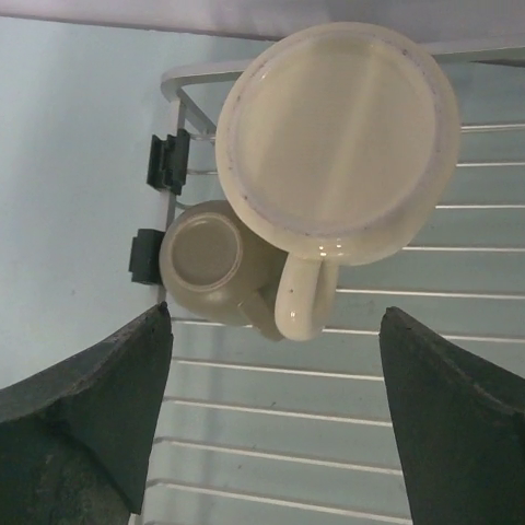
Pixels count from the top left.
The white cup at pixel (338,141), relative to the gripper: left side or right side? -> Right
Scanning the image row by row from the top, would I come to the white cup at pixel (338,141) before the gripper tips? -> Yes
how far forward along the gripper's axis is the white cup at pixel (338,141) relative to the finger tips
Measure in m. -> 0.078 meters
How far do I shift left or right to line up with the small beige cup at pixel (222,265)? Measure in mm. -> 26 millimeters left
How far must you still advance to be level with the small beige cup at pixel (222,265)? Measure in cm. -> 6.3 centimeters
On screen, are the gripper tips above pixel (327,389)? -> Yes
